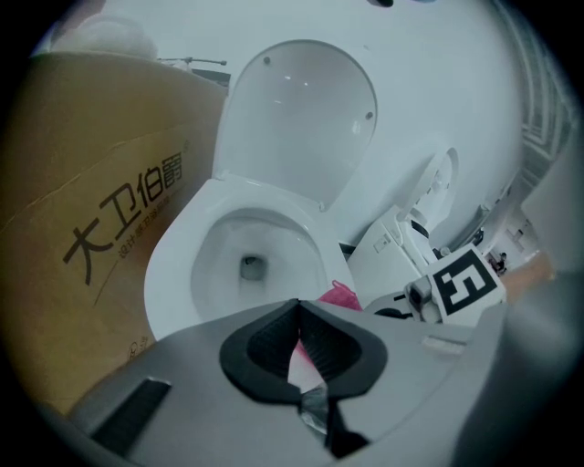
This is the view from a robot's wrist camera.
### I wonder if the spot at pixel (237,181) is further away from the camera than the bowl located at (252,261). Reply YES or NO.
NO

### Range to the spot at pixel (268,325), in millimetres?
68

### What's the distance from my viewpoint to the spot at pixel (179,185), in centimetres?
31.5

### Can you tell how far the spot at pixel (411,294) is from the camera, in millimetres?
122

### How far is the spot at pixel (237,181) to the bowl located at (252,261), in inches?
12.7

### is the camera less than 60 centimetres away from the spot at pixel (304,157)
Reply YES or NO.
YES

